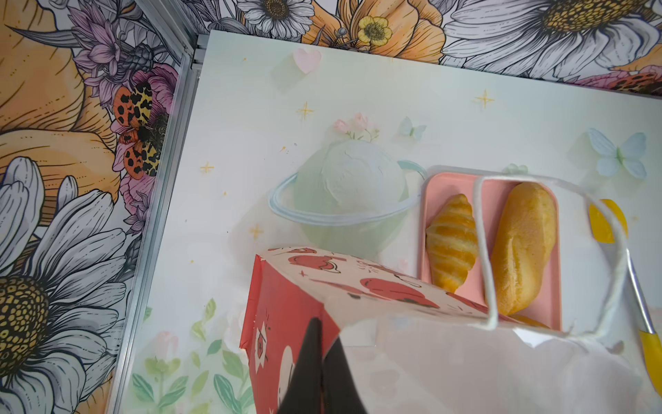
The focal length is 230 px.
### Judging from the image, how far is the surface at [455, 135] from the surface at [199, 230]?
Estimated: 47 cm.

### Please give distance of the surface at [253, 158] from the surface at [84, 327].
About 34 cm.

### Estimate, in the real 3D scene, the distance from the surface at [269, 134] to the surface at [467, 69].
Estimated: 38 cm.

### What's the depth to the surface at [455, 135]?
Around 41 cm.

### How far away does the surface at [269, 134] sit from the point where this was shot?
It's roughly 41 cm from the lens.

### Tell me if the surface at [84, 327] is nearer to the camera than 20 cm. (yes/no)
No

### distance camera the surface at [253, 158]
Somewhere near 41 cm.

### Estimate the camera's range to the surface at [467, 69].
The surface at [467, 69] sits about 43 cm away.

